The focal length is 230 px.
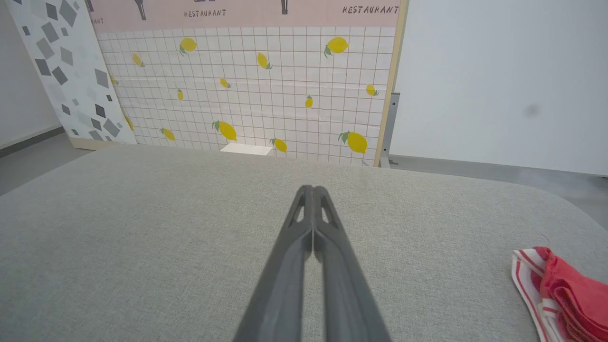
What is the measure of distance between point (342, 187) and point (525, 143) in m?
1.078

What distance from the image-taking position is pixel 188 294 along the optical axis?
0.244m

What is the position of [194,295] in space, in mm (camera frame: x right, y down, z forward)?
(-115, 131, 242)

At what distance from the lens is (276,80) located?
0.921 metres

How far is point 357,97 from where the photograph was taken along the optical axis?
0.882 meters

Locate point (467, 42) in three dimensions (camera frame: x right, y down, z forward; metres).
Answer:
(0.618, -0.483, 0.871)

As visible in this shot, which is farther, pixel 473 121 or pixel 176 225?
pixel 473 121

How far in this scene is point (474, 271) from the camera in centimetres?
25.9

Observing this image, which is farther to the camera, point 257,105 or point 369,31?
point 257,105

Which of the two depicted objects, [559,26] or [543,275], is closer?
[543,275]

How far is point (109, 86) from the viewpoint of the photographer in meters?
1.113

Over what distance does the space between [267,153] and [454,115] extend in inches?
32.54

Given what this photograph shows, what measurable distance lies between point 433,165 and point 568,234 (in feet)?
2.834

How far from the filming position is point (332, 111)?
3.056ft

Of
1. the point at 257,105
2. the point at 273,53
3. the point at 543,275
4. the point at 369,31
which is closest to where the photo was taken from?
the point at 543,275

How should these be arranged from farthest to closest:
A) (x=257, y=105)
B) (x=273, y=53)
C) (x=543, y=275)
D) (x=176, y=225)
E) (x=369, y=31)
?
(x=257, y=105)
(x=273, y=53)
(x=369, y=31)
(x=176, y=225)
(x=543, y=275)

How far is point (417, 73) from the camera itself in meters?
0.962

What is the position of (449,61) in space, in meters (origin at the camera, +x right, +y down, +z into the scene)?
(0.571, -0.430, 0.915)

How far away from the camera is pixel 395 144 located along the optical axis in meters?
1.132

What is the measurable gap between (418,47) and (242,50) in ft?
2.248

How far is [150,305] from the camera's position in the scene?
0.235 m

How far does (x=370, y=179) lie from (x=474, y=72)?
834 mm

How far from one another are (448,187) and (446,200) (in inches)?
1.93
